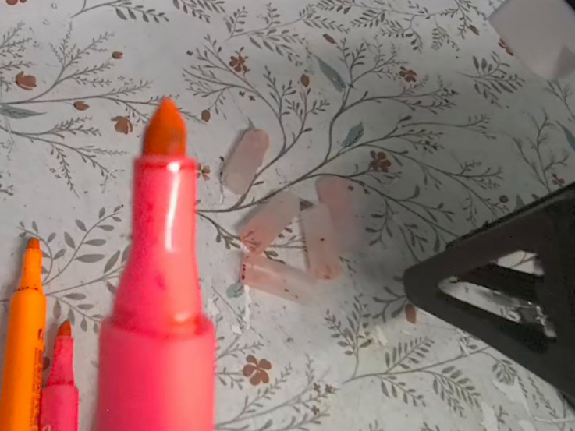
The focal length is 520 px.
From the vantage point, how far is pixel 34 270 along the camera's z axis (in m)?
0.200

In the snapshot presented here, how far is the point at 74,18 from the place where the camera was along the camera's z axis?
0.284 meters

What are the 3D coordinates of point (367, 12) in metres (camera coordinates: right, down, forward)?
(0.054, -0.142, 0.424)

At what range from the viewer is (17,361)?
17.9 cm

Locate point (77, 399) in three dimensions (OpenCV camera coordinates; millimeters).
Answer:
(-80, 66, 187)

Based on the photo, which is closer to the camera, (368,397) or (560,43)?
(560,43)

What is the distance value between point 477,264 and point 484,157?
0.642ft

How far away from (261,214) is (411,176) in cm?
11.9

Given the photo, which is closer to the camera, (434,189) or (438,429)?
(438,429)

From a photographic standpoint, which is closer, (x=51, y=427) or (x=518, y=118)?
(x=51, y=427)

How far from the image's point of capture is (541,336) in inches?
8.74

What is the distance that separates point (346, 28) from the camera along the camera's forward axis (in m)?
0.403

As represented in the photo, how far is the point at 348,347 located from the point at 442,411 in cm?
5.5

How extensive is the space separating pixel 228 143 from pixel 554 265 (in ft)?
0.531

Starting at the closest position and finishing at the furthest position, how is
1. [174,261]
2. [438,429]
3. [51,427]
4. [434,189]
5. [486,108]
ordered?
[174,261], [51,427], [438,429], [434,189], [486,108]

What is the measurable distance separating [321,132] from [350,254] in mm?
78

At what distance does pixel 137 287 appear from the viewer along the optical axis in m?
0.057

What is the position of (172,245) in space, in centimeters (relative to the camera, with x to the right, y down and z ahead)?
(-1.3, 0.3, 5.8)

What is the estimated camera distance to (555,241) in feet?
0.654

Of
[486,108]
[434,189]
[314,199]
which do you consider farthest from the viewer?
[486,108]

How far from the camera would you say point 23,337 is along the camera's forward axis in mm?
184

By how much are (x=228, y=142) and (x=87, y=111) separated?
81 millimetres

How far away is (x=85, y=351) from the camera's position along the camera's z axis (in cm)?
20.7
